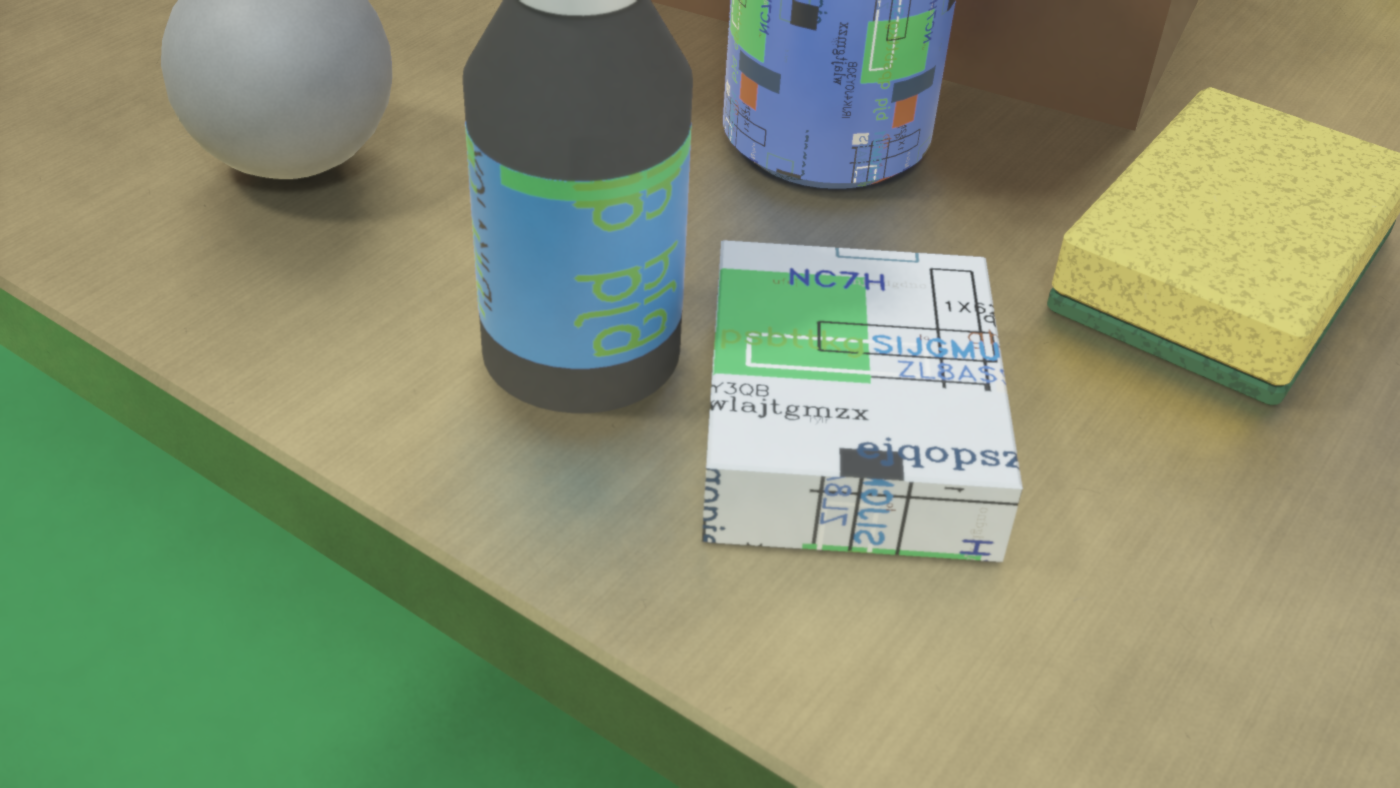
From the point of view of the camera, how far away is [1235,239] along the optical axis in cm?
39.4

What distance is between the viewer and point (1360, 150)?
0.430m

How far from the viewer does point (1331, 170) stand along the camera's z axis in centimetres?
42.1

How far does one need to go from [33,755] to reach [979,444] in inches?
37.00

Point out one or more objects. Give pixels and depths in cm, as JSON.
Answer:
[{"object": "box", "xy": [858, 404], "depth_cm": 33.8}, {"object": "ball", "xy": [277, 80], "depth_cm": 39.6}]

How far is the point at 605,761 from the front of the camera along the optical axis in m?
1.076

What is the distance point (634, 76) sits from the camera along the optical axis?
31.7 centimetres

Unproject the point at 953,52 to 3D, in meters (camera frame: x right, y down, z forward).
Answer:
(0.085, -0.114, 0.494)

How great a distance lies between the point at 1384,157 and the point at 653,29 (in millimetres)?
234

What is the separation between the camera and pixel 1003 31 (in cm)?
48.1

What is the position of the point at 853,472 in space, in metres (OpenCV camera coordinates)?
(0.033, 0.017, 0.322)

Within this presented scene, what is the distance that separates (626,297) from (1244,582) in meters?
0.157

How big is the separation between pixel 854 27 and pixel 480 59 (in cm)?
12.6

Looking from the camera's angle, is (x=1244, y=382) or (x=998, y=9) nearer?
(x=1244, y=382)

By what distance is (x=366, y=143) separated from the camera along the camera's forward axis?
1.497 ft

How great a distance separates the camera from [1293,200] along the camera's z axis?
40.9 cm

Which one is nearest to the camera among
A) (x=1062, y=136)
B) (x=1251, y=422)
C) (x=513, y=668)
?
(x=513, y=668)

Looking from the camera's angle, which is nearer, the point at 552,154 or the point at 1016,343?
the point at 552,154
